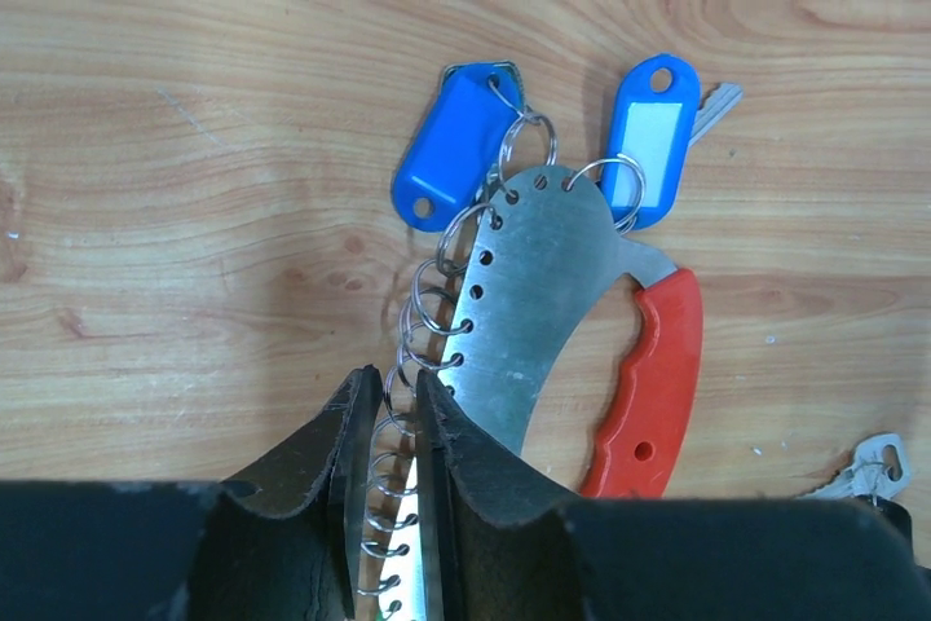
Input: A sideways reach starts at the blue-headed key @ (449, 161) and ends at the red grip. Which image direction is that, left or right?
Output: Right.
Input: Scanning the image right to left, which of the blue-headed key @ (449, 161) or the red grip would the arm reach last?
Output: The blue-headed key.
